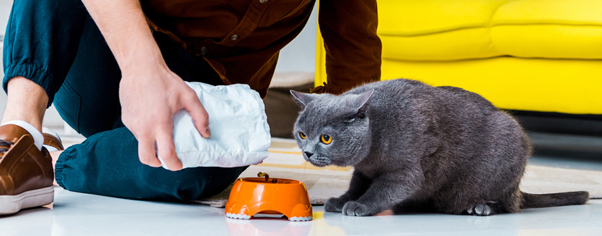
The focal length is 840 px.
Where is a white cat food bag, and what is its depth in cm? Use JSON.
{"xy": [225, 128], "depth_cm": 138.8}
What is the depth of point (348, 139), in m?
1.502
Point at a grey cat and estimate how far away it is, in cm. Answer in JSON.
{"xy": [420, 150], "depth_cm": 153.0}
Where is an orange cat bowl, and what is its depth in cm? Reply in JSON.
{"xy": [268, 198], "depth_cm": 144.1}
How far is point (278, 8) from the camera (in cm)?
166.0
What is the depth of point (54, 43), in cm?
152.7
